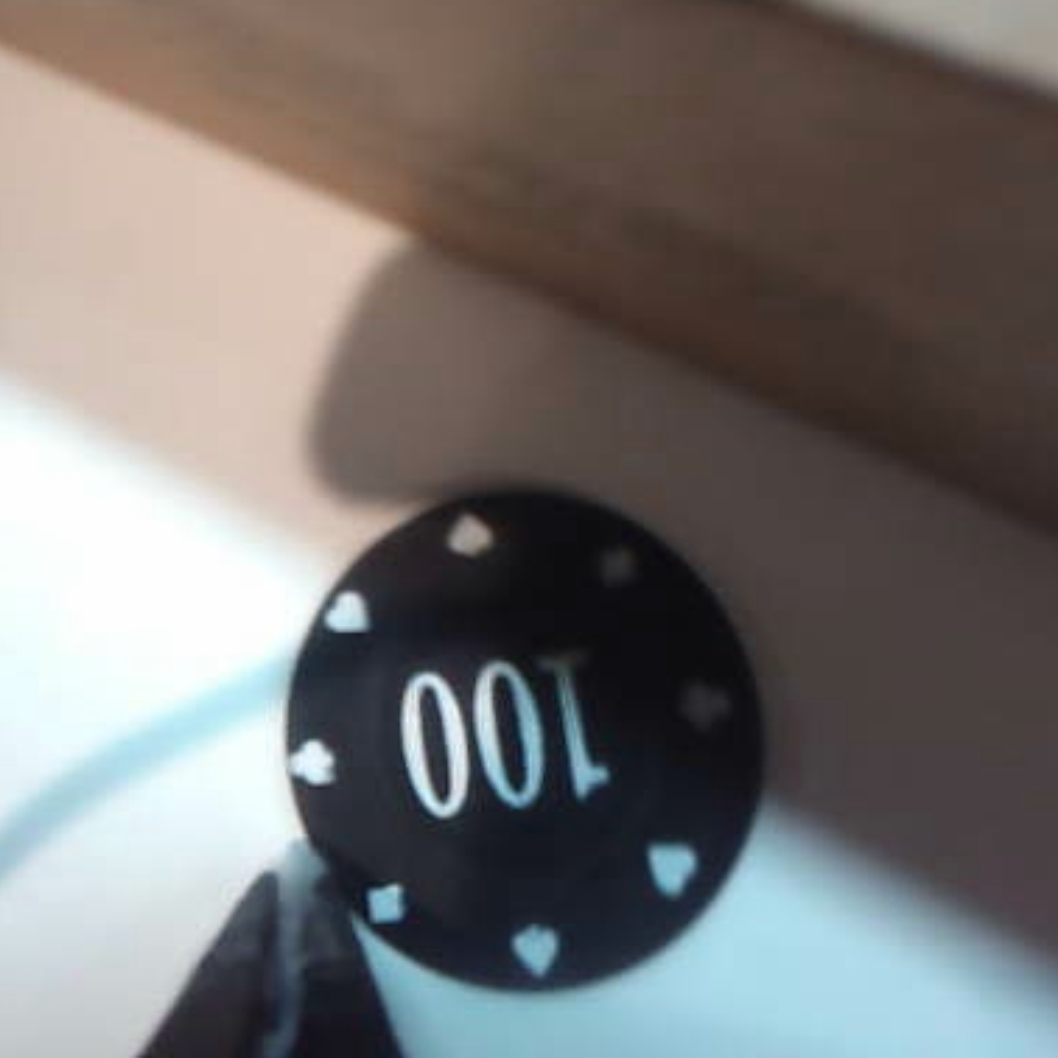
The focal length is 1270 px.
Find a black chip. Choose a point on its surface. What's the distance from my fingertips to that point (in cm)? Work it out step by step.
Where the fingertips would meet: at (294, 878), depth ≈ 9.6 cm
Black chip: at (524, 734), depth ≈ 10.3 cm
Ahead = object depth - fingertip depth = 10.3 - 9.6 = 0.7 cm
Right of the fingertips ≈ 1.8 cm
Down from the fingertips ≈ -0.9 cm
Total distance = √(ahead² + right² + down²) = √(0.7² + 1.8² + (-0.9)²) = 2.1 cm
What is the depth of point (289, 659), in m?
0.110
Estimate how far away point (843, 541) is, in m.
0.099
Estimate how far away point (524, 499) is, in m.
0.106
